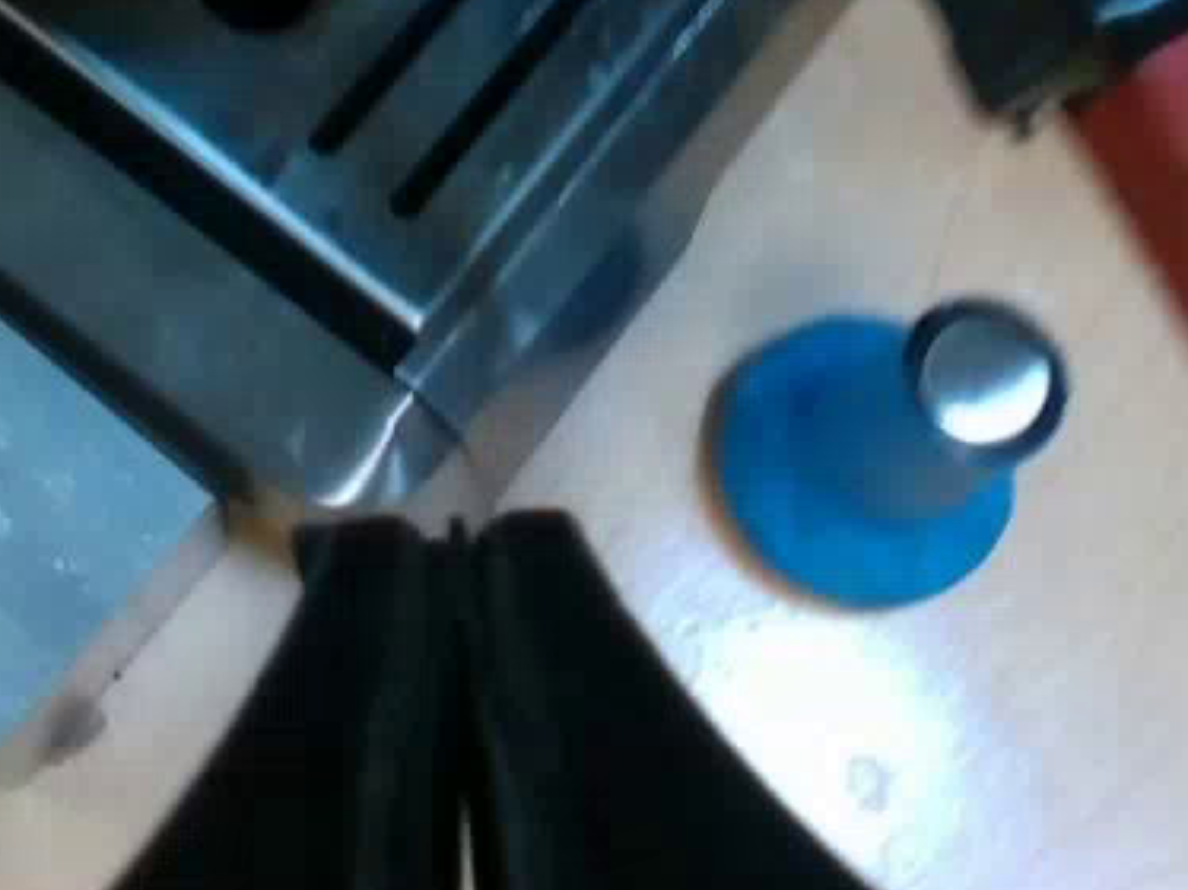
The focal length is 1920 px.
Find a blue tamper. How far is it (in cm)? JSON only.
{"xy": [875, 440], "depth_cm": 29.3}
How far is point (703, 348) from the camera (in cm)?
34.7
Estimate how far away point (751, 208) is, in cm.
35.6
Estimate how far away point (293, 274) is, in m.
0.291
